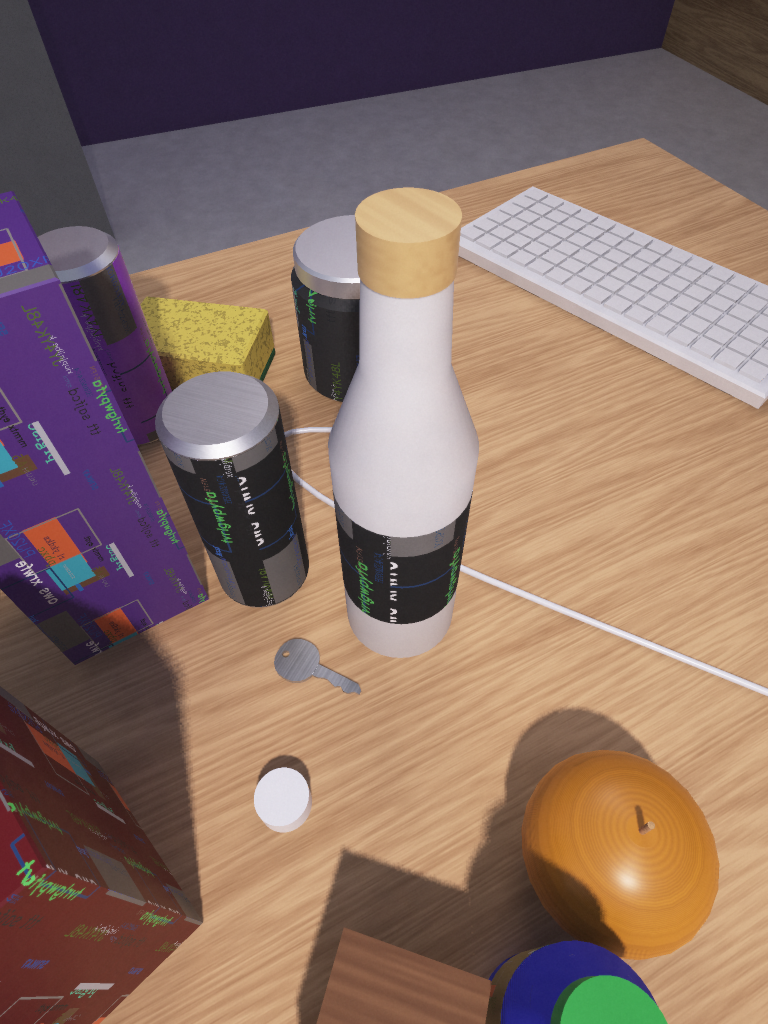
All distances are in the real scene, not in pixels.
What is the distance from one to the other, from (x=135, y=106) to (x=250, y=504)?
2939mm

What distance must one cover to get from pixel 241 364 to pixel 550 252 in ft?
0.972

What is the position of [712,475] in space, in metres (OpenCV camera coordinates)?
(0.217, -0.024, 0.420)

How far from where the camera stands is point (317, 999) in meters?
0.256

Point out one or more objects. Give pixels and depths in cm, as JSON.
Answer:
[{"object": "can", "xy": [237, 483], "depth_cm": 27.3}, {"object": "bottle", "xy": [403, 429], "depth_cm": 21.8}]

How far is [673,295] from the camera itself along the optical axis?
0.511 m

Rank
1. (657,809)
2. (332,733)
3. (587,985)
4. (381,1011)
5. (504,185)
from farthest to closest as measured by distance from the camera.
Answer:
1. (504,185)
2. (332,733)
3. (657,809)
4. (381,1011)
5. (587,985)

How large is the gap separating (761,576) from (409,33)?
10.303ft

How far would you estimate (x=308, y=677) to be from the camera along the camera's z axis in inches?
13.22

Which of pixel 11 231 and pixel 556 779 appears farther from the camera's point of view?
pixel 556 779

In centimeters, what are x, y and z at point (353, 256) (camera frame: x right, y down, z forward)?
(-1.9, -15.9, 39.5)

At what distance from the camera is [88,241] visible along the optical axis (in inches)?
13.81

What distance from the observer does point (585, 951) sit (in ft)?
0.657

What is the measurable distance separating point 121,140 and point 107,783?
300.3 centimetres

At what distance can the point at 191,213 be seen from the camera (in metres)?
2.255

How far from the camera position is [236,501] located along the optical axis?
282 millimetres

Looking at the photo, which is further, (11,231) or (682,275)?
(682,275)

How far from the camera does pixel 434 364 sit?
0.205 metres
